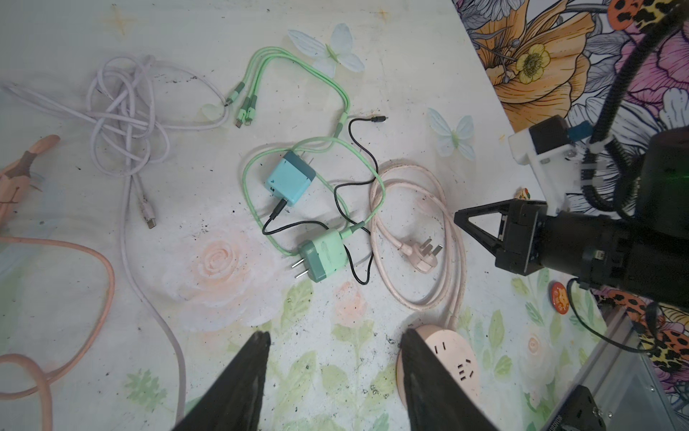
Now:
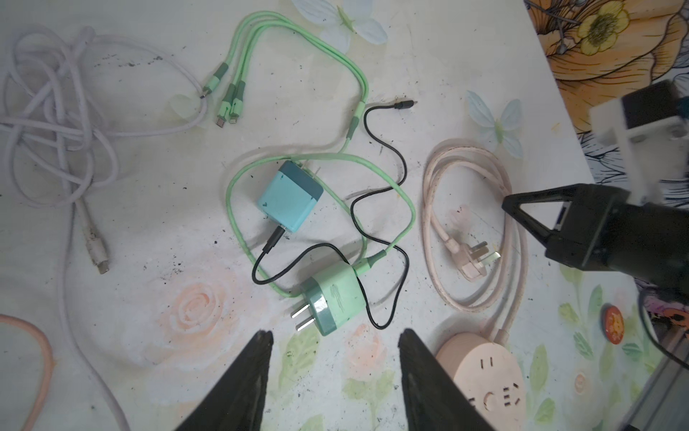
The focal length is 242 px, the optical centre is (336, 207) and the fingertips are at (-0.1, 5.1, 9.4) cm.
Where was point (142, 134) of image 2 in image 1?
[184, 128]
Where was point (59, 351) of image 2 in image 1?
[117, 283]
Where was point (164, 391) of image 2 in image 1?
[192, 321]
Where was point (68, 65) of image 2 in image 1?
[143, 77]
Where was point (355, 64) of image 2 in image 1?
[340, 86]
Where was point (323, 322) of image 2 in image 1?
[315, 270]
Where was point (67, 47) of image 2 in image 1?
[141, 67]
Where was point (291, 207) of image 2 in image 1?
[292, 184]
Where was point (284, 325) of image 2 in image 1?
[285, 278]
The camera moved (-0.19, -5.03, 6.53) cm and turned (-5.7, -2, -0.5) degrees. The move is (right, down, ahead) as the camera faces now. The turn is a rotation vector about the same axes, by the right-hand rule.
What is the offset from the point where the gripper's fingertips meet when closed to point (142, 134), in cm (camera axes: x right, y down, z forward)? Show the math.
In image 1: (184, 128)
Lens distortion: small
With the camera's turn undone = (184, 128) rotated by (5.7, 2, 0.5) degrees = (191, 101)
Parallax in x = 191 − 142 = 49 px
Pixels from centre = 191 − 336 = -145 px
Depth = (focal length × move right − pixels from centre × move ahead) ÷ parallax = (242 × (-0.19) − (-145) × 6.53) ÷ 49 = (-45.98 − (-946.85)) ÷ 49 = 900.87 ÷ 49 = 18.4 cm
Right of the camera ≈ -14.7 cm
Down from the camera ≈ -5.2 cm
From the fingertips = (right, down, depth) − fingertips = (-14.7, -5.2, 18.4) − (-0.1, 5.1, 9.4) = (-14.6, -10.3, 9.0) cm
Would closing now pinch that exact spot? no
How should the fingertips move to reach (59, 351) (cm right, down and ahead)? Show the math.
In image 1: (117, 283)
Lens distortion: small
With the camera's turn undone = (117, 283) rotated by (5.7, 2, 0.5) degrees = (136, 254)
Parallax in y = 254 − 351 = -97 px
Pixels from centre = 254 − 207 = 47 px
Depth = (focal length × move down − pixels from centre × move ahead) ÷ parallax = (242 × (-5.03) − 47 × 6.53) ÷ (-97) = (-1217.26 − 306.91) ÷ (-97) = -1524.17 ÷ (-97) = 15.7 cm
Right of the camera ≈ -18.0 cm
Down from the camera ≈ 8.7 cm
From the fingertips = (right, down, depth) − fingertips = (-18.0, 8.7, 15.7) − (-0.1, 5.1, 9.4) = (-17.9, 3.6, 6.3) cm
Would closing now pinch that exact spot? no
